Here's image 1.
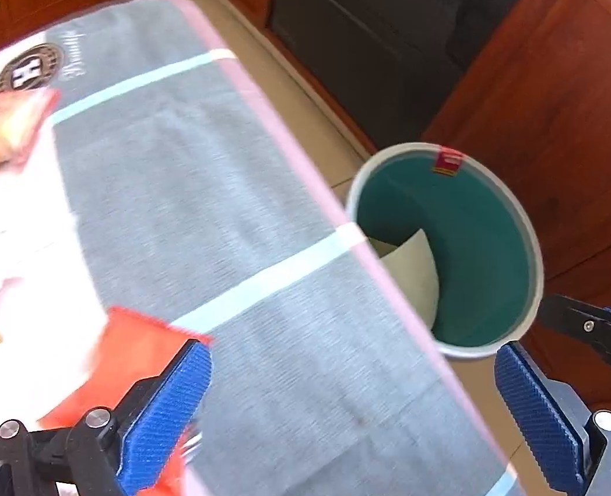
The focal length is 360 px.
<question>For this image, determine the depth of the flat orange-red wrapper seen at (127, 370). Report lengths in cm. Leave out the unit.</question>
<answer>14.7</answer>
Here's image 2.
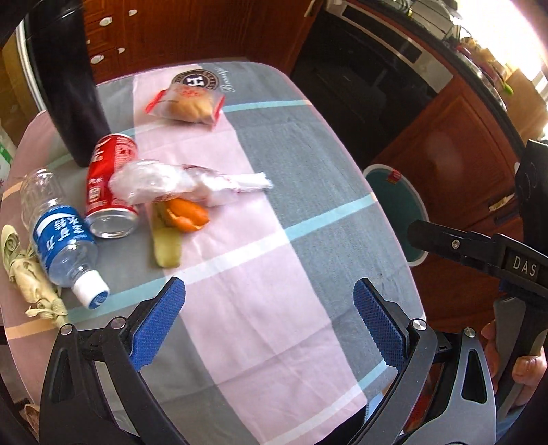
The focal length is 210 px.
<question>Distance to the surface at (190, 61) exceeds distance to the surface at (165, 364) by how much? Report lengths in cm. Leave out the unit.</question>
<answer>81.5</answer>
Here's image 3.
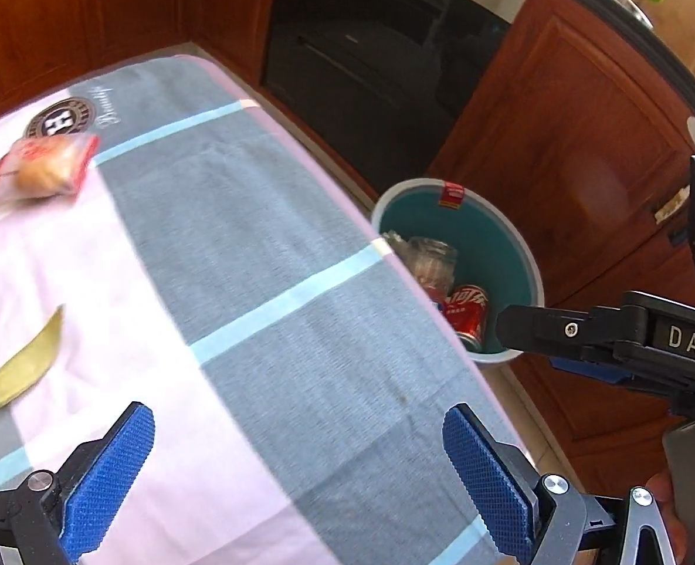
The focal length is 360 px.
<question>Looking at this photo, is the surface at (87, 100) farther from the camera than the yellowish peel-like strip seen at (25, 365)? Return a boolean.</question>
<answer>true</answer>
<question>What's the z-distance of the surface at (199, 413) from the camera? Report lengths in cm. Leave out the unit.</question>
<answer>18.6</answer>
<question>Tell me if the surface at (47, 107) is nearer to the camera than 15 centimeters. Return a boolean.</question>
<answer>false</answer>
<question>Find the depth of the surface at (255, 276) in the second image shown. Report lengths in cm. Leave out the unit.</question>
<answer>20.0</answer>
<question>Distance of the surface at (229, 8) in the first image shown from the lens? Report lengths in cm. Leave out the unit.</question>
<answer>105.3</answer>
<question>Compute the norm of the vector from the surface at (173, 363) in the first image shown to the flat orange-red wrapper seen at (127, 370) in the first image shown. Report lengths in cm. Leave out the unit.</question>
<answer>7.6</answer>
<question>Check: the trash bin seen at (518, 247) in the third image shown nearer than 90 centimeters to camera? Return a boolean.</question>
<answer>true</answer>
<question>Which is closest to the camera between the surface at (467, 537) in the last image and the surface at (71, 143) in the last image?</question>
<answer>surface at (467, 537) in the last image</answer>
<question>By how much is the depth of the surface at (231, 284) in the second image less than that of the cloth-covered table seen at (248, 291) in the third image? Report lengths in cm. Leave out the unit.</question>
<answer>4.2</answer>
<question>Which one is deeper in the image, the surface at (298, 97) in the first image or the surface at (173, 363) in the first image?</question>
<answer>surface at (298, 97) in the first image</answer>
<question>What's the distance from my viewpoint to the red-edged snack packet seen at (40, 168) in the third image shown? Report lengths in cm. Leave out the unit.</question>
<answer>19.9</answer>
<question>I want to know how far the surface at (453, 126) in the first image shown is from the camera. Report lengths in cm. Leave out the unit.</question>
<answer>57.2</answer>
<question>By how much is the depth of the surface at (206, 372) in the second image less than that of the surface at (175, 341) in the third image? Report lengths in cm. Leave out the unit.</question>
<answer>5.2</answer>
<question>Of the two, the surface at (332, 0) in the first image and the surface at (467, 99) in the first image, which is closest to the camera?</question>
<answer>surface at (467, 99) in the first image</answer>
